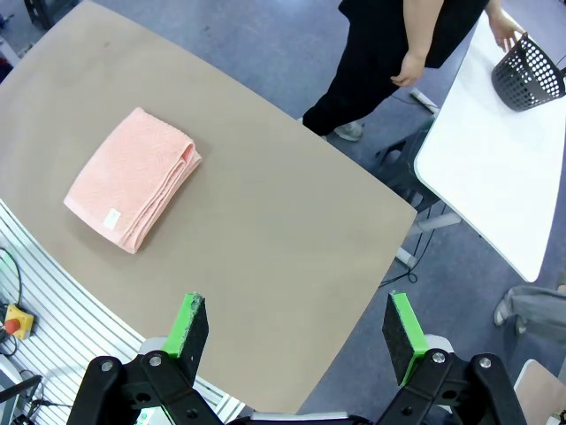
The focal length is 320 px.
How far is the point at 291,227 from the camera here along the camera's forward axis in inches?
27.28

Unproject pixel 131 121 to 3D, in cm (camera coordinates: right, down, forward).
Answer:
(-33.6, -20.9, 62.7)

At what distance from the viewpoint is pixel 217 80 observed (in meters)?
0.73

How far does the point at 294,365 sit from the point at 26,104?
3.155 feet

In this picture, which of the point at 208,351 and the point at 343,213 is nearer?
the point at 208,351

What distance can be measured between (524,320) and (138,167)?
2364mm

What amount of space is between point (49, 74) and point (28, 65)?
0.390 ft

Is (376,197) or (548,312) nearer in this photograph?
(376,197)

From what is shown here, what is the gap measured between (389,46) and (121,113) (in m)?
0.73

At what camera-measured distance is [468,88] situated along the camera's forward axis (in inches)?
34.85

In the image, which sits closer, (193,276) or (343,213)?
(193,276)

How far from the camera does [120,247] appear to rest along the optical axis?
62.3 cm

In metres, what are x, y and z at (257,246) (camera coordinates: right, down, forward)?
(-0.056, 0.062, 0.674)

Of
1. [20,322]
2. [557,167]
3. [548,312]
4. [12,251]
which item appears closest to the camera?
[20,322]

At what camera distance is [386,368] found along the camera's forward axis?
1.58 m

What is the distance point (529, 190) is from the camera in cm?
86.5

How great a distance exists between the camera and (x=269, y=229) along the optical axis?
684 millimetres

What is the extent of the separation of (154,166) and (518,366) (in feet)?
8.45

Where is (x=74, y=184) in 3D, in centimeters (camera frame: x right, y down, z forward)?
(-44.9, -7.0, 58.0)

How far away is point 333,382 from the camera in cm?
152.2

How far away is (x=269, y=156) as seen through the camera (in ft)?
2.34

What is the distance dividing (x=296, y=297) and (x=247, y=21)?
5.980ft

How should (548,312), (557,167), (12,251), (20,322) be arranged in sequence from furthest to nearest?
(548,312) > (557,167) > (12,251) > (20,322)
